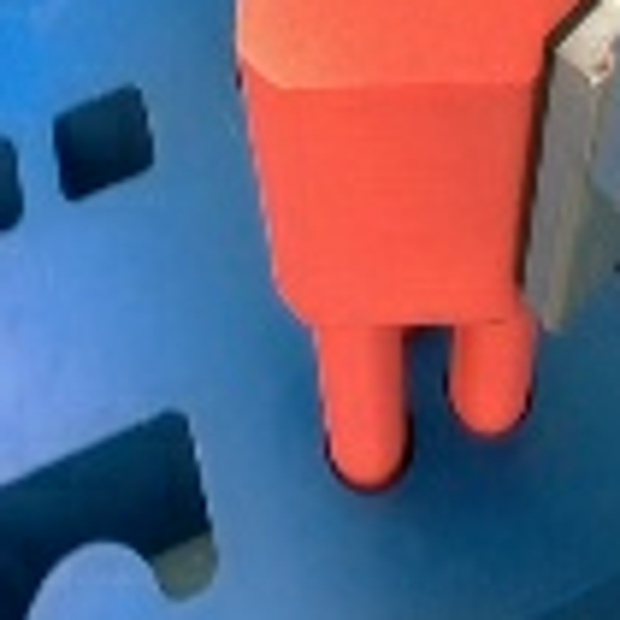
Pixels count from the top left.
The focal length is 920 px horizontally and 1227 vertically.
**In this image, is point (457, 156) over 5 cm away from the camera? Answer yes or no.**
Yes

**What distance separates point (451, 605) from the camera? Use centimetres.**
About 17.3 cm

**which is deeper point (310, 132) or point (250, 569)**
Point (250, 569)

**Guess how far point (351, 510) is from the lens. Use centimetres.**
About 18.3 cm

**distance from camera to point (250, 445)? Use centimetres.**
About 19.2 cm

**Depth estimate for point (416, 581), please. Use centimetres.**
About 17.6 cm

